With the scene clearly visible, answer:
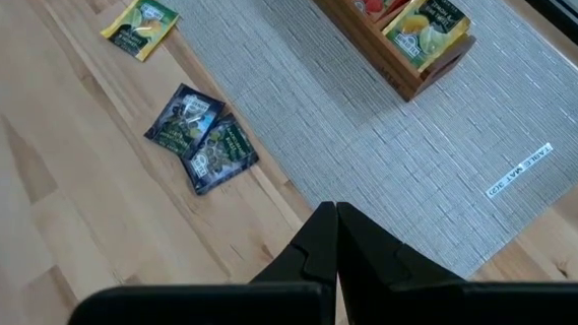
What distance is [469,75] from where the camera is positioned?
1.260 ft

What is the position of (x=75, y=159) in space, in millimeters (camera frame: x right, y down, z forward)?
(-235, -3, 372)

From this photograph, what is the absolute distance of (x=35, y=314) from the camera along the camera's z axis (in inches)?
13.13

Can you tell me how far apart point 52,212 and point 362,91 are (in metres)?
0.364

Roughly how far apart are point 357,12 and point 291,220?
24.1 cm

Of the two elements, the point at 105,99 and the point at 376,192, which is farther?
the point at 105,99

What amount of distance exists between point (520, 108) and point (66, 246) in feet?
1.728

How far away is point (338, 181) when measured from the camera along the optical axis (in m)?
0.357

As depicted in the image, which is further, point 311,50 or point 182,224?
point 311,50

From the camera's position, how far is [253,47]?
40.3cm

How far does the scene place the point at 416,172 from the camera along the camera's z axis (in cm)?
35.6

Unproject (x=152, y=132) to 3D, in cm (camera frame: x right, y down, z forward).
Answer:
(-15.3, -3.4, 37.7)

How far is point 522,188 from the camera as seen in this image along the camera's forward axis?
34.7cm

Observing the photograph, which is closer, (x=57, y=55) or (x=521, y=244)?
(x=521, y=244)

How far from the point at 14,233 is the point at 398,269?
0.426m

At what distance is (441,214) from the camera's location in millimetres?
344

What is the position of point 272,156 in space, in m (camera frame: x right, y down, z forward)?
(-0.017, -0.006, 0.367)

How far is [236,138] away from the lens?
14.59 inches

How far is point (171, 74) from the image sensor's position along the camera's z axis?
0.397 metres

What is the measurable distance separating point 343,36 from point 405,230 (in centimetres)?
24.4

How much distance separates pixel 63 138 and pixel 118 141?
0.204 feet
